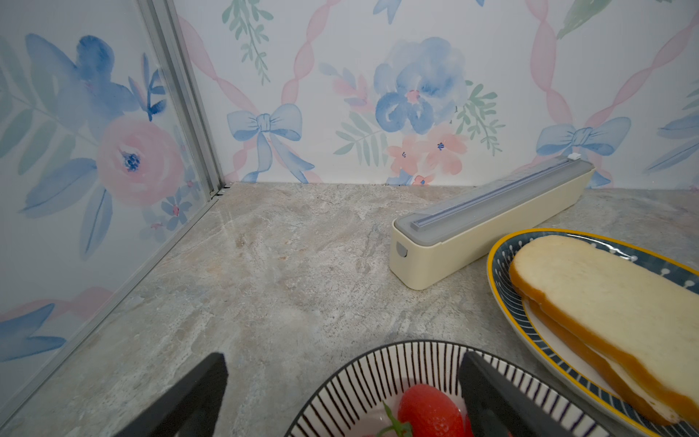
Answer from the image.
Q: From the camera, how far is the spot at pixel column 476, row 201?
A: 0.286 m
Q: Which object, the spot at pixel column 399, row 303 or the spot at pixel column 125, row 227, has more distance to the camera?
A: the spot at pixel column 125, row 227
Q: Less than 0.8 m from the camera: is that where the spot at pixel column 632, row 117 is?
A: yep
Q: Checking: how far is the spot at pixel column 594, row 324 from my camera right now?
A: 0.189 m
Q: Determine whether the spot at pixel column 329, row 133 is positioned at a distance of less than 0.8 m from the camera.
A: yep
